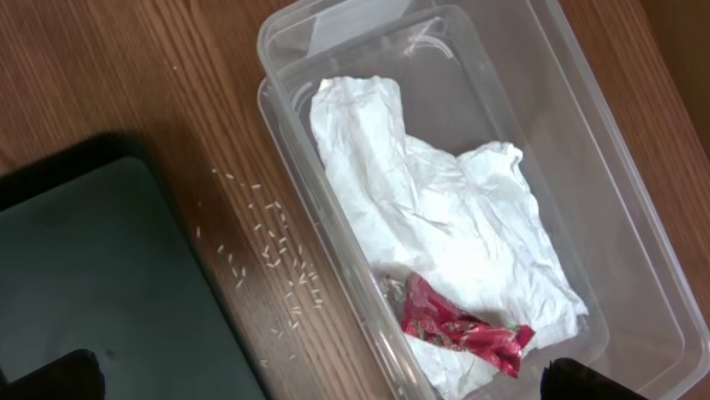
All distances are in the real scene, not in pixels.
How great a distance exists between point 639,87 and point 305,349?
0.381 metres

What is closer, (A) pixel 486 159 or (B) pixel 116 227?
(B) pixel 116 227

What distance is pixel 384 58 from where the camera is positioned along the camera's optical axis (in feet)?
1.234

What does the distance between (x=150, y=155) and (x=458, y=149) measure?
24.2 centimetres

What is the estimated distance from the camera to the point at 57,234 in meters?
0.313

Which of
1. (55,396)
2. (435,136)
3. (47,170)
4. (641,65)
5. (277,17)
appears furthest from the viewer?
(641,65)

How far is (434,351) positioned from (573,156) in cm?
17.6

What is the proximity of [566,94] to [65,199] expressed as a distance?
355mm

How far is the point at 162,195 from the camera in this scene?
0.332 metres

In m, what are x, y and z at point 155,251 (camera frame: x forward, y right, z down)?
(0.327, -0.147, 0.038)

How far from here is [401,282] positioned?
337 mm

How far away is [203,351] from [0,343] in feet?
0.455

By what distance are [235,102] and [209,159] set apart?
0.159 feet

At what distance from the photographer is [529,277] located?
370 millimetres

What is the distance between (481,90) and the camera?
0.394 meters

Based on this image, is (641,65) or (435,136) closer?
(435,136)

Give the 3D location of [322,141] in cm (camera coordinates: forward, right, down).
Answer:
(34.9, -2.5, -4.4)

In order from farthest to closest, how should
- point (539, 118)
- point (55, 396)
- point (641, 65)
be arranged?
1. point (641, 65)
2. point (539, 118)
3. point (55, 396)

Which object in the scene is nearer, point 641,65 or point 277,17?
point 277,17

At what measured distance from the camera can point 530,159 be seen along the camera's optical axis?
390 mm

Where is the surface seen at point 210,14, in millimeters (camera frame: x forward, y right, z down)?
(352, -112, -143)

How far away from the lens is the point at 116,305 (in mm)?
319

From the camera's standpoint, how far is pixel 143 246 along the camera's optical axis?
0.326 m
